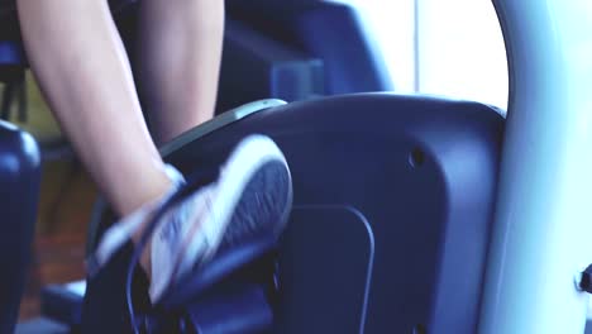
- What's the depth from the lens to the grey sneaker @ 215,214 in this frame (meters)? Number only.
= 1.40
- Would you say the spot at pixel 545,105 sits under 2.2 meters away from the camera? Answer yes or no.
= Yes.
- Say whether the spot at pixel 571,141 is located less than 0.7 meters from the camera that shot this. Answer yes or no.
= No.
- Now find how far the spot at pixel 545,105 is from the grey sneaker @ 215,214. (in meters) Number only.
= 0.38
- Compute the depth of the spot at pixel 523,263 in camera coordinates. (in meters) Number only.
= 1.37
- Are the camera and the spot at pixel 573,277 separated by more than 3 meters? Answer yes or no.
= No.
